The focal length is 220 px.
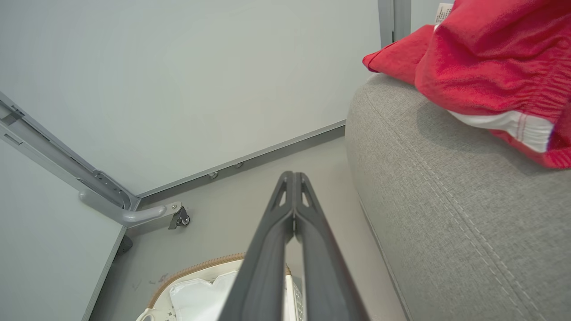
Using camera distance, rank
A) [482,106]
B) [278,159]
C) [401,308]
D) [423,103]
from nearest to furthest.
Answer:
[482,106] < [423,103] < [401,308] < [278,159]

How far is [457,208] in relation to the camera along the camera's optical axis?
0.570 feet

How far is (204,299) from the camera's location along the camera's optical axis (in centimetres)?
44.2

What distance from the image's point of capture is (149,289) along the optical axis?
0.605 m

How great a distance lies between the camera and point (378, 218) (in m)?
0.295

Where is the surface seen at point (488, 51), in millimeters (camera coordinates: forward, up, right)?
(144, 75, 140)

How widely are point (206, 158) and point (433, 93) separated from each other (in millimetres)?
684

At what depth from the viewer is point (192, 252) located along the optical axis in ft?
2.107

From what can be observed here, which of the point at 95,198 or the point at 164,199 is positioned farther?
the point at 164,199

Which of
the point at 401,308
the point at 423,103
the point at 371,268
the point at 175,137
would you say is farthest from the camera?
the point at 175,137

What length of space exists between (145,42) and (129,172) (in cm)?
45.1

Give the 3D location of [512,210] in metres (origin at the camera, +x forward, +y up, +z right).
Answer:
(0.146, -0.035, 0.159)

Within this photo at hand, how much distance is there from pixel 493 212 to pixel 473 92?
0.294ft

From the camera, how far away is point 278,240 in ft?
0.228

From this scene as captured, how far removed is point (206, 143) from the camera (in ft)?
2.287

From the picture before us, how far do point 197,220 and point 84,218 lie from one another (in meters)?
0.307

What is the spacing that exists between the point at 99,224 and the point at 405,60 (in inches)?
33.37

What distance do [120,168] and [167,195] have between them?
212 millimetres

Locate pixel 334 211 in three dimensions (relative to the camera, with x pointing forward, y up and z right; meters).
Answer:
(0.571, -0.134, 0.129)

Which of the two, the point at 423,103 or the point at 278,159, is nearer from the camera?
the point at 423,103

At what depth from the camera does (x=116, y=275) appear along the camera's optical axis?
27.01 inches

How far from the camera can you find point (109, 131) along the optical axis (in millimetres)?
627

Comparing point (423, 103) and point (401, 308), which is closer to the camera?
point (423, 103)
